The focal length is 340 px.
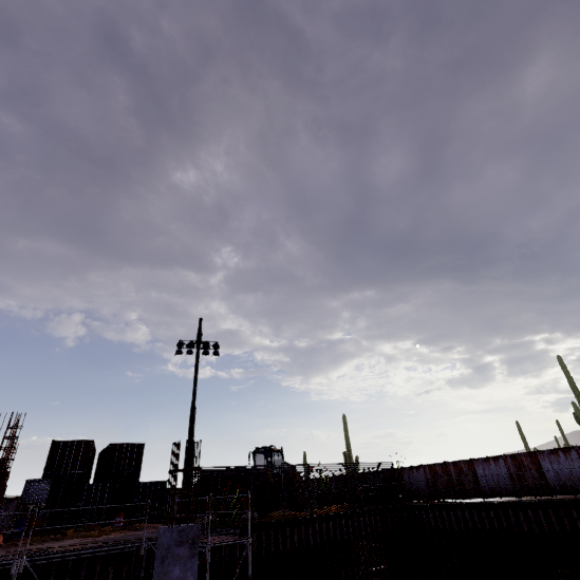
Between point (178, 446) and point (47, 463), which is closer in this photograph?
point (178, 446)

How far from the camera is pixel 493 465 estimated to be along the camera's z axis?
21.8 meters

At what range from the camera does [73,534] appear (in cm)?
1815

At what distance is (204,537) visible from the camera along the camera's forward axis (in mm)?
13169

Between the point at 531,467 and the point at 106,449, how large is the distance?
94.6 ft

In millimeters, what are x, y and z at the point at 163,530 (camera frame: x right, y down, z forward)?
(-2393, 4563, 6509)

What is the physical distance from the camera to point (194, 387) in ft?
66.6

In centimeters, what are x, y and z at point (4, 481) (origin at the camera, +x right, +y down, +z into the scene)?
(-1362, 920, 1642)

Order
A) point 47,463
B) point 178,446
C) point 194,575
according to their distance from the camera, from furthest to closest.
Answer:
point 47,463 > point 178,446 > point 194,575

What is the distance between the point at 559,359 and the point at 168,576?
34.9 metres

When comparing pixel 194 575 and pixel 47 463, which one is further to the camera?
pixel 47 463

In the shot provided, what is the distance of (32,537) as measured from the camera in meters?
16.2

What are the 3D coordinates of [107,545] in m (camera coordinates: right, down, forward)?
(-6.94, 9.74, 13.12)

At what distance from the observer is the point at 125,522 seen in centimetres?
2167

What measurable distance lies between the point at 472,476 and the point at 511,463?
2.70 metres

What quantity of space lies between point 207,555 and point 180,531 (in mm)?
6198

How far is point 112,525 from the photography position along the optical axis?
2120 cm

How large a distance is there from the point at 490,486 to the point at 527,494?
2069mm

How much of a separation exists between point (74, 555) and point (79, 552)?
1.65 metres

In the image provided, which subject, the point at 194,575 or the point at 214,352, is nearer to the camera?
the point at 194,575

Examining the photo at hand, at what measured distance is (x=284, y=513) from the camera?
67.2 feet

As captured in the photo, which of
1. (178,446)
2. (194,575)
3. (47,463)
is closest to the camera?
(194,575)

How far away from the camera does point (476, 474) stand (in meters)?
22.5
